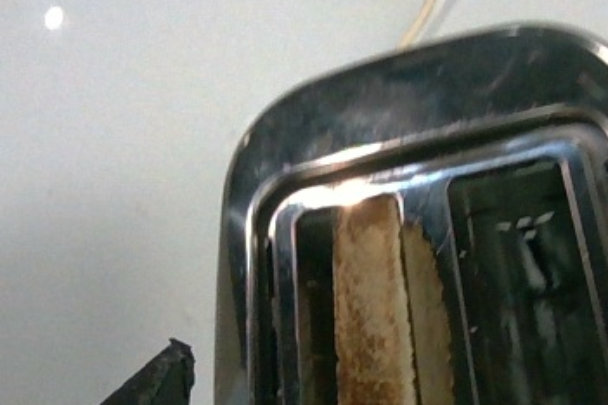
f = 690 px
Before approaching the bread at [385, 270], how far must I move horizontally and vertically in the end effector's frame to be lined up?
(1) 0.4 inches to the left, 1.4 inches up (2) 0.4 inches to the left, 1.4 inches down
(2) 0.4 inches to the left, 1.4 inches down

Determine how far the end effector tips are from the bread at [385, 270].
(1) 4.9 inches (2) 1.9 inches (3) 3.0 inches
(3) 3.0 inches

